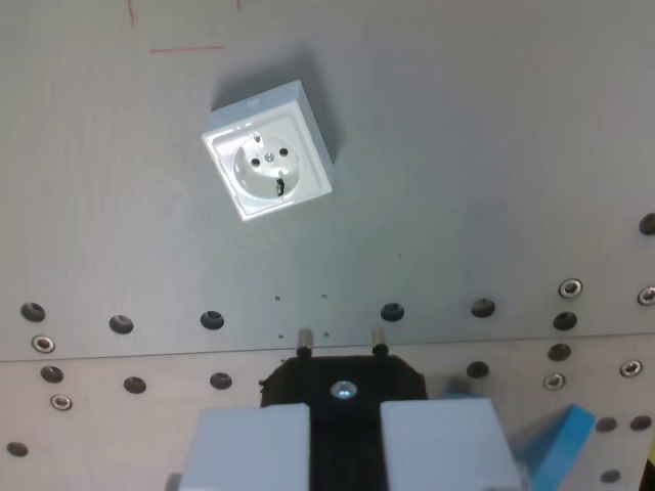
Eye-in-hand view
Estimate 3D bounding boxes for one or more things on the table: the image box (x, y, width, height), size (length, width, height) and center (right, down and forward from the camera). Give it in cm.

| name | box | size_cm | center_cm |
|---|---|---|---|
| white power socket | [203, 81, 130, 139] | [6.3, 6.2, 5.1] | [-3.4, -6.2, 39.2] |

